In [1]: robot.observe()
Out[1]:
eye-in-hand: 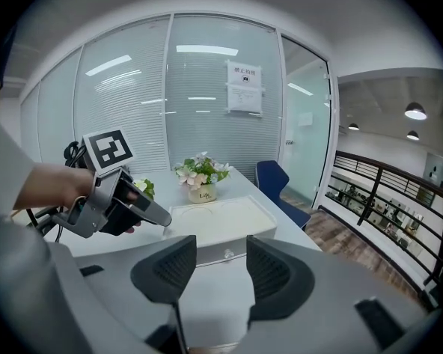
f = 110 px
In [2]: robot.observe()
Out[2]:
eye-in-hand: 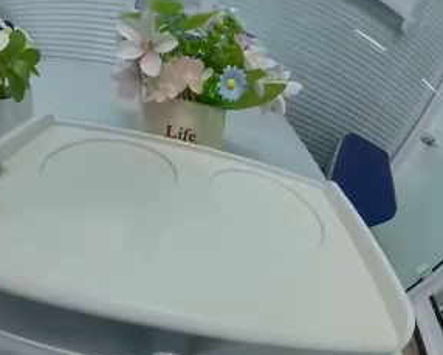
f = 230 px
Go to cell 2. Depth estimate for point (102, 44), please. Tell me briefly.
Roughly 0.738 metres.
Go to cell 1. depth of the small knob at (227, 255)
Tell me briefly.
0.206 metres.
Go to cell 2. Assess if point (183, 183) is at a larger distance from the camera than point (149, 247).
yes
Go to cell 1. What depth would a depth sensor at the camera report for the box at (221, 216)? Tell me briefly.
Roughly 0.271 metres.
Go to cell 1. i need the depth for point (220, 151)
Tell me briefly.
Approximately 1.006 metres.
